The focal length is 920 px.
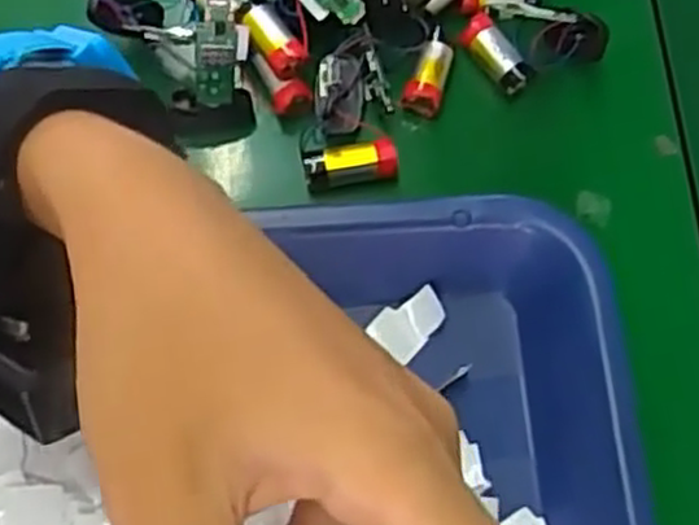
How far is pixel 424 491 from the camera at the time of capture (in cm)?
17.8

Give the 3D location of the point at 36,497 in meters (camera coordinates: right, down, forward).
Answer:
(-0.105, 0.079, 0.319)

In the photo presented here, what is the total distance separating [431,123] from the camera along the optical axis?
394 mm

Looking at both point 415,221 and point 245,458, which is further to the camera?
point 415,221

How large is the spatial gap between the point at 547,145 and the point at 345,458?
247 millimetres

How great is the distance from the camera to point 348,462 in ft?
0.59

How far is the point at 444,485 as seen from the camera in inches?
7.05

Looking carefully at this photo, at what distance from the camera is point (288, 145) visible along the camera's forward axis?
1.286 ft

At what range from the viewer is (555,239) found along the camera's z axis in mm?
336

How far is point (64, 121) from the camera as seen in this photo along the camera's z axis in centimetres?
23.3

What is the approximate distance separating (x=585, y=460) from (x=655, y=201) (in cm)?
11.7

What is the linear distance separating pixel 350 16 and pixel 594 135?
118mm

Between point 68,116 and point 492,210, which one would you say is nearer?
point 68,116

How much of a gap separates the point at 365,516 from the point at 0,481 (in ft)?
0.61

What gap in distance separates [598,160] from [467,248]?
88 mm

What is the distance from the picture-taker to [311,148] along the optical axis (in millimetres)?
369

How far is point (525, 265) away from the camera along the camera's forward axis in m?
0.34

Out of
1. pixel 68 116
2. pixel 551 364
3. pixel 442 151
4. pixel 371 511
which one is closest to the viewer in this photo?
pixel 371 511

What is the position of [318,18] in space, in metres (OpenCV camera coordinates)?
(-0.012, -0.095, 0.357)

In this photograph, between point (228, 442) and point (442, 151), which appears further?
point (442, 151)

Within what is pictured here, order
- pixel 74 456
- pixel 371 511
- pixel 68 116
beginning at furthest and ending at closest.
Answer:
pixel 74 456, pixel 68 116, pixel 371 511

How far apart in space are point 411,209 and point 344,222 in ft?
0.08

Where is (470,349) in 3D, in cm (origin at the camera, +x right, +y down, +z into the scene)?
(4.6, 3.3, 34.8)
